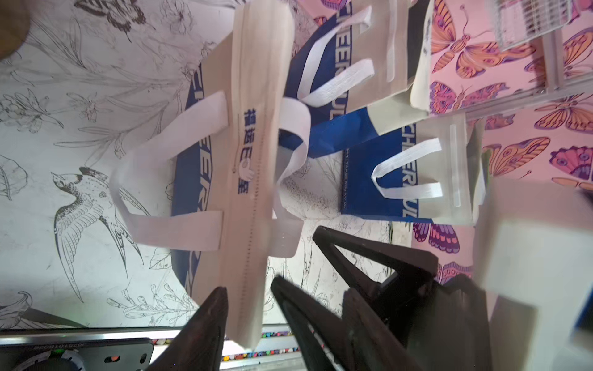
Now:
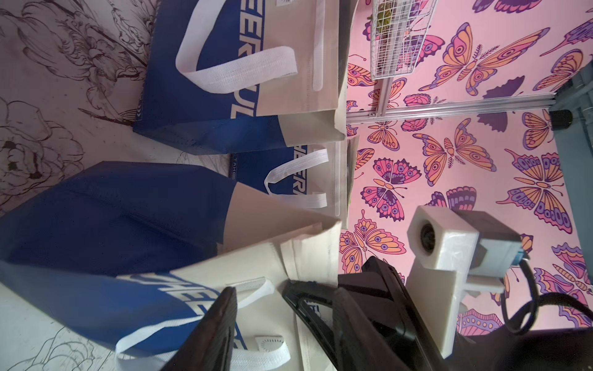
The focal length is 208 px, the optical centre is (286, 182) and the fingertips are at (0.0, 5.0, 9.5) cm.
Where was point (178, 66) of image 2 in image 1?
[298, 97]
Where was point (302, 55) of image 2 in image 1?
[378, 60]
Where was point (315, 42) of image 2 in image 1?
[388, 47]
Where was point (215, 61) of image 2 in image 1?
[320, 86]
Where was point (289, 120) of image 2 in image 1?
[377, 110]
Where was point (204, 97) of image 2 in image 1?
[314, 111]
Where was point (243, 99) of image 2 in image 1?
[337, 104]
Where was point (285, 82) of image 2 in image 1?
[366, 83]
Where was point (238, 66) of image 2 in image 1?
[332, 83]
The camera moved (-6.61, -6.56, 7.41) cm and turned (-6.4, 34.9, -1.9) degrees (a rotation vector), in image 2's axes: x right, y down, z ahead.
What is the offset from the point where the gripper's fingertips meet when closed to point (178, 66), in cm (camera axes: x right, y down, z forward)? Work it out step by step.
Same point in image 1: (298, 97)
Lens distortion: small
Without the rotation = (298, 97) rotated by (6.4, -34.9, 1.9) degrees = (159, 48)
Shift in x = 159 - 178 = -19 px
Pixels from centre = 159 - 286 = -127 px
Depth = (focal length * move right - pixels from centre * move ahead) / shift = (208 * (-6.61) - (-127) * 7.41) / (-19) = (-1374.88 - (-941.07)) / (-19) = -433.81 / (-19) = 22.8 cm
Right of the camera: about -11.8 cm
Down from the camera: about -11.8 cm
From the fingertips = (right, down, depth) - fingertips = (-11.8, -11.8, 22.8) - (0.0, 5.0, 9.5) = (-11.8, -16.8, 13.3) cm
Between the fingers? no
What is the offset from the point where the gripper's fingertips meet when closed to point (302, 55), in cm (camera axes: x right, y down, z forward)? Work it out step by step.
Same point in image 1: (378, 60)
Lens distortion: small
Without the rotation = (378, 60) rotated by (6.4, -34.9, 1.9) degrees = (251, 39)
Shift in x = 251 - 302 = -51 px
Pixels from centre = 251 - 286 = -35 px
Depth = (focal length * move right - pixels from centre * move ahead) / shift = (208 * (-6.61) - (-35) * 7.41) / (-51) = (-1374.88 - (-259.35)) / (-51) = -1115.53 / (-51) = 21.9 cm
Right of the camera: about 1.7 cm
Down from the camera: about -12.5 cm
From the fingertips = (right, down, depth) - fingertips = (1.7, -12.5, 21.9) - (0.0, 5.0, 9.5) = (1.7, -17.5, 12.4) cm
Between the fingers? no
